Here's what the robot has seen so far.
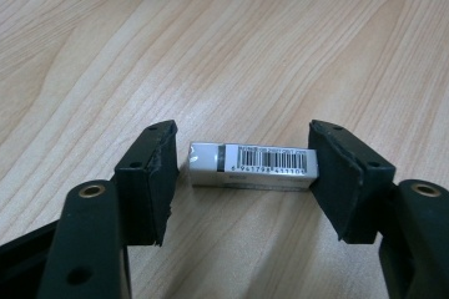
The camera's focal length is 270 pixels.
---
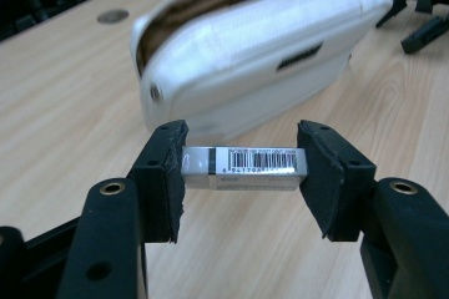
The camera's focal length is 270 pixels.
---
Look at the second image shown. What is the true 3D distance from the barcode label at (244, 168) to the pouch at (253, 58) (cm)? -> 9.6 centimeters
